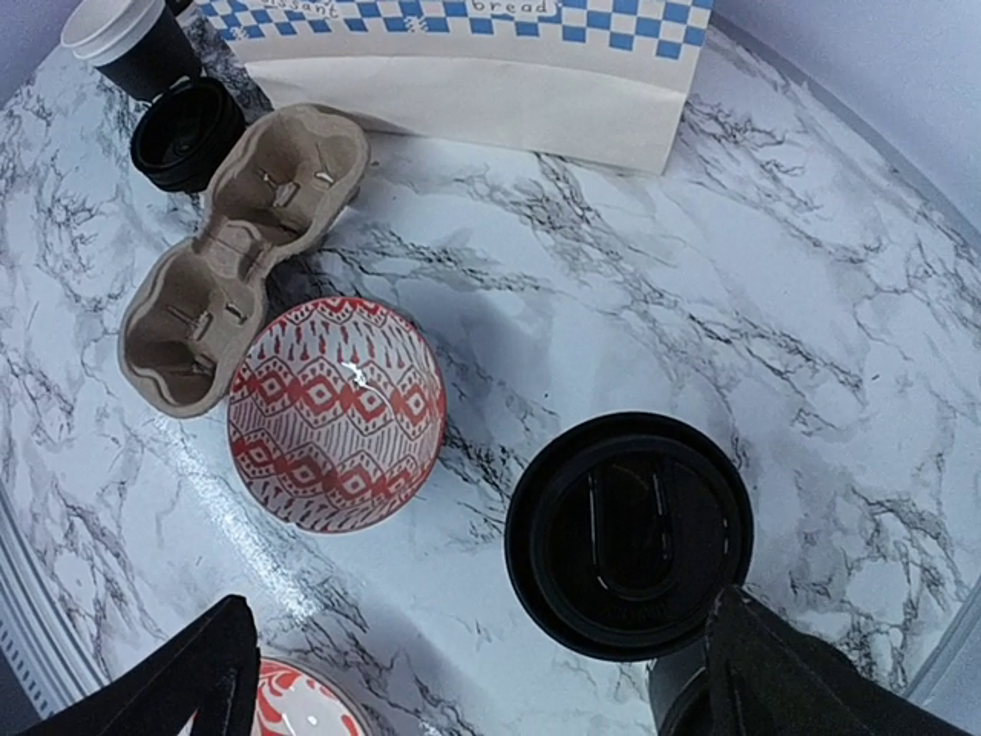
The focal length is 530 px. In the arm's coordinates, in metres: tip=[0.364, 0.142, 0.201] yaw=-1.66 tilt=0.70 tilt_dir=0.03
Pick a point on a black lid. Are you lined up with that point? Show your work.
Black lid: at (629, 532)
Where the gripper would land if lowered straight down: (506, 573)
Offset right in the picture ≈ 0.040 m
Offset up in the picture ≈ 0.013 m
Picture right, in the arm's axes = (cos(yaw), sin(yaw)) = (cos(-1.66), sin(-1.66)) = (-0.089, -0.996)
Picture up, in the arm's axes = (-sin(yaw), cos(yaw)) = (0.996, -0.089)
Move = offset right * picture right + offset up * picture up = 0.040 * (-0.089, -0.996) + 0.013 * (0.996, -0.089) = (0.009, -0.041) m
Goal = tip + move = (0.364, 0.142) + (0.009, -0.041) = (0.373, 0.101) m
Length of the move = sqrt(0.009^2 + (-0.041)^2) = 0.042 m
Lined up (within 0.02 m)? 0.042 >= 0.02, so no
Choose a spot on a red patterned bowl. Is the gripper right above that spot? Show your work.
Red patterned bowl: at (339, 397)
Where the gripper would land if lowered straight down: (506, 573)
Offset right in the picture ≈ -0.099 m
Offset up in the picture ≈ 0.083 m
Picture right, in the arm's axes = (cos(yaw), sin(yaw)) = (cos(-1.66), sin(-1.66)) = (-0.089, -0.996)
Picture up, in the arm's axes = (-sin(yaw), cos(yaw)) = (0.996, -0.089)
Move = offset right * picture right + offset up * picture up = -0.099 * (-0.089, -0.996) + 0.083 * (0.996, -0.089) = (0.091, 0.091) m
Goal = tip + move = (0.364, 0.142) + (0.091, 0.091) = (0.455, 0.233) m
Length of the move = sqrt(0.091^2 + 0.091^2) = 0.129 m
Lined up (within 0.02 m)? 0.129 >= 0.02, so no
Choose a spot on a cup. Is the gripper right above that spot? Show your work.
Cup: at (131, 39)
Where the gripper would land if lowered straight down: (506, 573)
Offset right in the picture ≈ -0.268 m
Offset up in the picture ≈ 0.338 m
Picture right, in the arm's axes = (cos(yaw), sin(yaw)) = (cos(-1.66), sin(-1.66)) = (-0.089, -0.996)
Picture up, in the arm's axes = (-sin(yaw), cos(yaw)) = (0.996, -0.089)
Move = offset right * picture right + offset up * picture up = -0.268 * (-0.089, -0.996) + 0.338 * (0.996, -0.089) = (0.360, 0.237) m
Goal = tip + move = (0.364, 0.142) + (0.360, 0.237) = (0.724, 0.379) m
Length of the move = sqrt(0.360^2 + 0.237^2) = 0.431 m
Lined up (within 0.02 m)? 0.431 >= 0.02, so no
